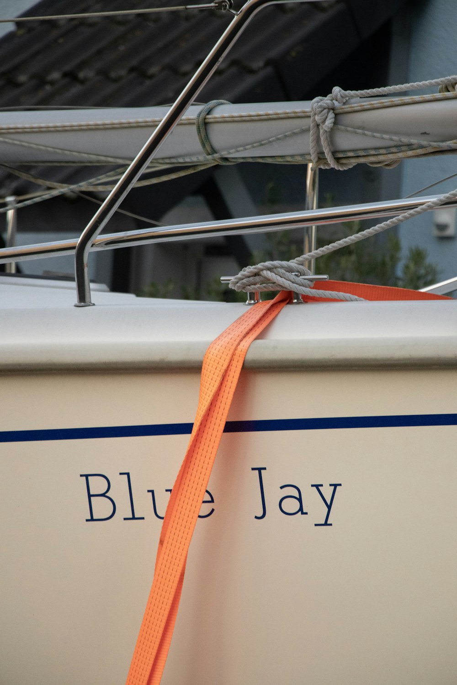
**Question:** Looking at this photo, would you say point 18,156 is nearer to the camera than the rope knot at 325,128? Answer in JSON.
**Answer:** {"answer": false}

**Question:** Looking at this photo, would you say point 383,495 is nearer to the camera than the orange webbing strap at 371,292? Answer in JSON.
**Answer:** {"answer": true}

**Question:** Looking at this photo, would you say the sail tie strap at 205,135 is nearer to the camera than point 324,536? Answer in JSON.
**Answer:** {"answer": false}

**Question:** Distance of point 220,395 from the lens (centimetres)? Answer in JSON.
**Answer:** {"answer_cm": 131.7}

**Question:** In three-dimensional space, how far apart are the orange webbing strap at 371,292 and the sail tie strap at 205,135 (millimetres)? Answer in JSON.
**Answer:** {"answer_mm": 408}

